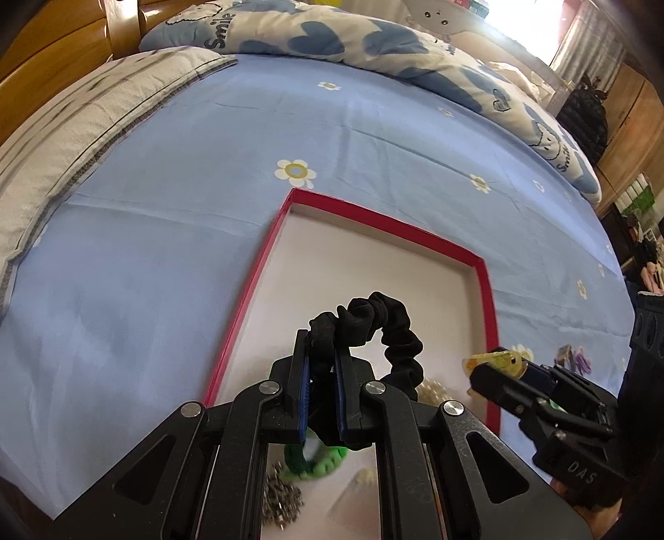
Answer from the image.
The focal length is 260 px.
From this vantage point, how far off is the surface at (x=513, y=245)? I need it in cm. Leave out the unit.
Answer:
30.2
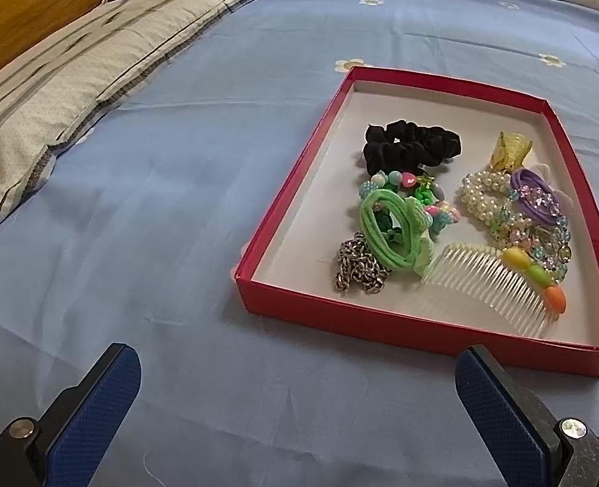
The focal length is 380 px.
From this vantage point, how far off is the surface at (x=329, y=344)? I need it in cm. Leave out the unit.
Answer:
18.6
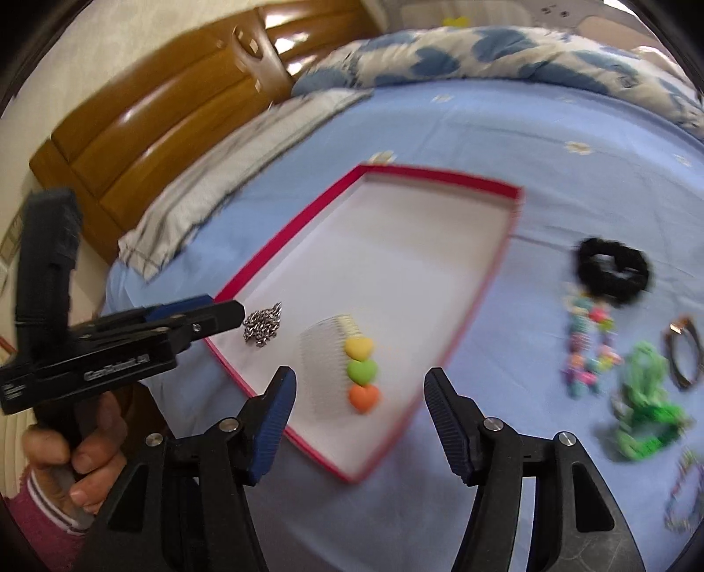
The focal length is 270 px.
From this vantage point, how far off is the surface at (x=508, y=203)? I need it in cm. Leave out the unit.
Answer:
23.5
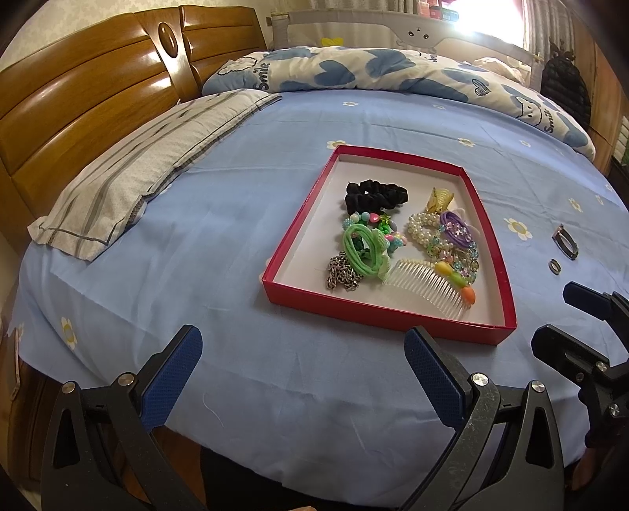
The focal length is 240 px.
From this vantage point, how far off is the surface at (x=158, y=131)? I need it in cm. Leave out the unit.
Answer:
47.9
